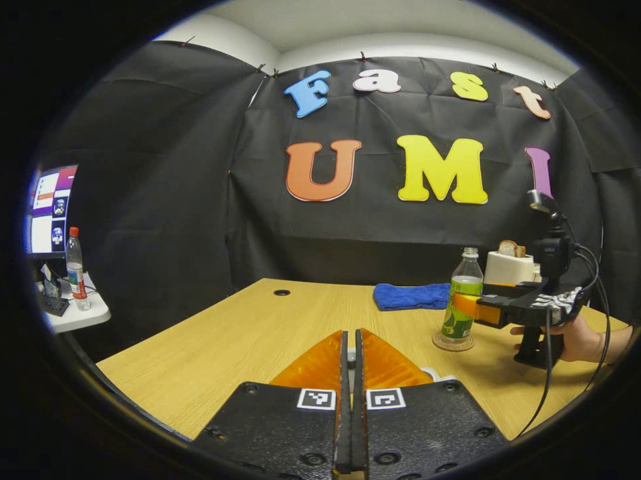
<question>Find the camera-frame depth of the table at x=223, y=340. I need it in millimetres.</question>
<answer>344</answer>
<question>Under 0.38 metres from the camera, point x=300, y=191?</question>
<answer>No.</answer>
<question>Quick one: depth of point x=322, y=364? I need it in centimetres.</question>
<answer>9.7</answer>
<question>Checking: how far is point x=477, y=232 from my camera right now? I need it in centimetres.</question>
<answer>61.9</answer>
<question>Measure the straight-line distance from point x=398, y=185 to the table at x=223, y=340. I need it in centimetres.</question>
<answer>76.3</answer>
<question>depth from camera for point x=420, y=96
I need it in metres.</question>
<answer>0.691</answer>
